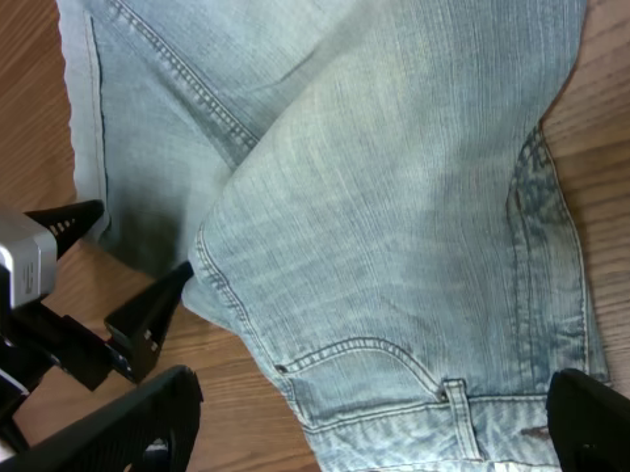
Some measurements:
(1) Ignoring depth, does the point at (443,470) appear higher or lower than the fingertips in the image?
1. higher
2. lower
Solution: 2
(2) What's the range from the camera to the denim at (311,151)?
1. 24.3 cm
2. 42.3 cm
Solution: 1
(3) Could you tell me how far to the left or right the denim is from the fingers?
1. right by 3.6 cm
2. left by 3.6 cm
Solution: 2
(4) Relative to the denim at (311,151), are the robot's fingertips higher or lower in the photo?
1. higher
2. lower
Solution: 2
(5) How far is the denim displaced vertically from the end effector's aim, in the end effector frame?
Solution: up by 1.3 cm
